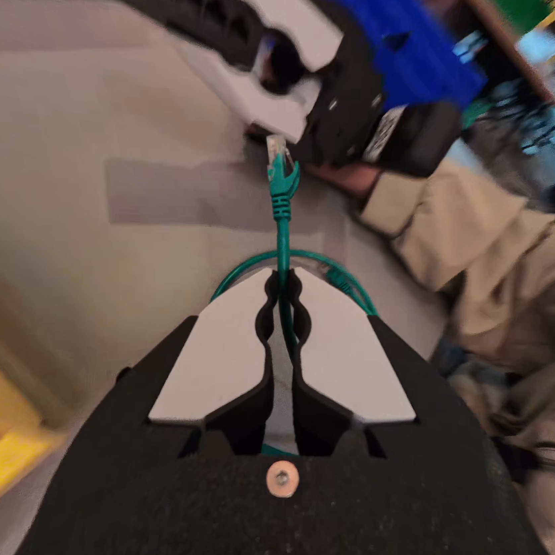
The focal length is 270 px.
[INFO] depth reading for the point at (x=53, y=240): 19.5cm
[INFO] distance from camera to the point at (x=366, y=197): 31.3cm
[INFO] real distance the point at (x=84, y=270) to the point at (x=53, y=240): 2.9cm
[INFO] camera range to the point at (x=278, y=247): 13.1cm
[INFO] the point at (x=200, y=43) distance from lens: 16.3cm
